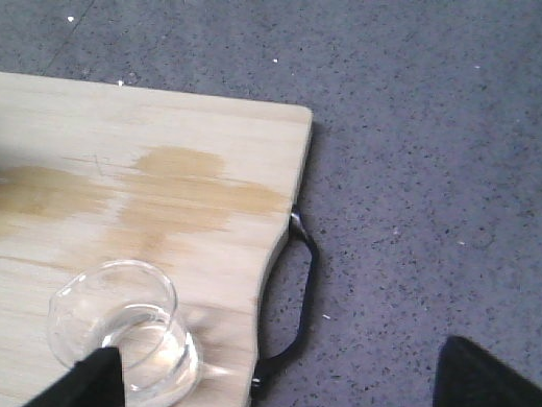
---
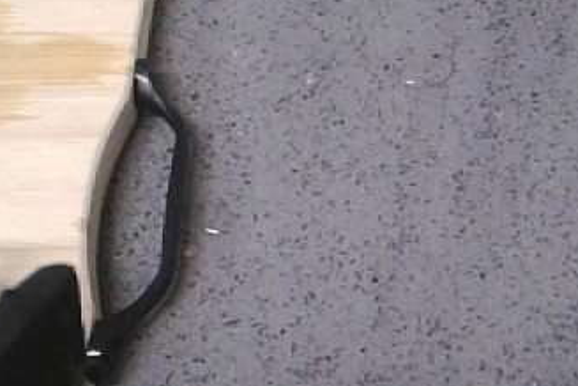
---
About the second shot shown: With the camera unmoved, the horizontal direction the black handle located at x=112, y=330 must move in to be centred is right.
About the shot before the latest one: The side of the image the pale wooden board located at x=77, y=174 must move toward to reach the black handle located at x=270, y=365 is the right.
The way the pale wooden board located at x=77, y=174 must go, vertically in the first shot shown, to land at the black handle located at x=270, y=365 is down.
